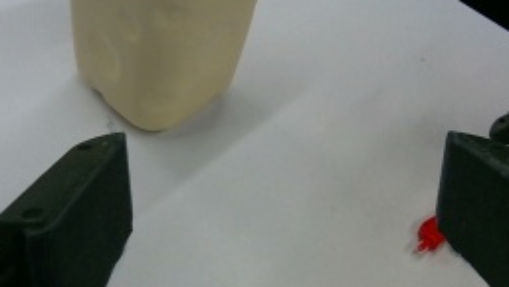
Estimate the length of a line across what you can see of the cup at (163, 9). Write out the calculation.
Physical span ≈ 9.9 cm
Edge pixels: (72, 9), (254, 9)
Span in pixels = 254 − 72 = 182 px
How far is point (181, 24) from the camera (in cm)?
20.0
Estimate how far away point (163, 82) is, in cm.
22.9
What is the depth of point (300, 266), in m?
0.236
